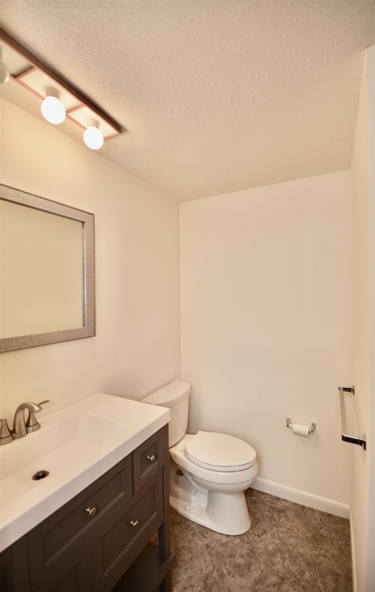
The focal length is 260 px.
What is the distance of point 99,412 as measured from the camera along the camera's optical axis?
1278 mm

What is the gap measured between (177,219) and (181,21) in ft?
5.09

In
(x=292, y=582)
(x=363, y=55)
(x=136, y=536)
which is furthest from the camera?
(x=292, y=582)

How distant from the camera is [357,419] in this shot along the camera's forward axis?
1.26 meters

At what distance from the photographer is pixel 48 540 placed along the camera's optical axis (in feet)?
2.52

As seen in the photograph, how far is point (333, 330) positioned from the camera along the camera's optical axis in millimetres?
1776

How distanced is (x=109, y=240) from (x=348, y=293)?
1583mm

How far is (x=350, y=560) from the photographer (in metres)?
1.47

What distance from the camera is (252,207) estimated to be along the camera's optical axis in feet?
6.71

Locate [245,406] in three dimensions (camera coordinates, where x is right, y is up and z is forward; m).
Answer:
(0.46, -0.88, 2.08)

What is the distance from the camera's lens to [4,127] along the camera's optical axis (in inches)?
42.7

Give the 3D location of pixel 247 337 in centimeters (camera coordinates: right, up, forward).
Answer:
(47, -33, 207)

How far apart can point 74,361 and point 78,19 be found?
1350mm

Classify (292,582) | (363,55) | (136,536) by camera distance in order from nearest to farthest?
(363,55) < (136,536) < (292,582)

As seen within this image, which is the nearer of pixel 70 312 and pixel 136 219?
pixel 70 312

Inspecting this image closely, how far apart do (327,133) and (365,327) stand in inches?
40.8

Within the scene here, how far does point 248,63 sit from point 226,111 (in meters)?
0.25

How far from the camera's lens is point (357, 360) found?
4.53 ft

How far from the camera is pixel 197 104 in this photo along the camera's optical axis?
1.15m

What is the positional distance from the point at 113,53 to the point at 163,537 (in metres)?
2.07

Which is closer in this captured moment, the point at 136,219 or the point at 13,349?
the point at 13,349

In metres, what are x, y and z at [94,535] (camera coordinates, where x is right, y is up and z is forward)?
(-0.32, -0.83, 0.91)

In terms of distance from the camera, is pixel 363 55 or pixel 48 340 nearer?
pixel 363 55
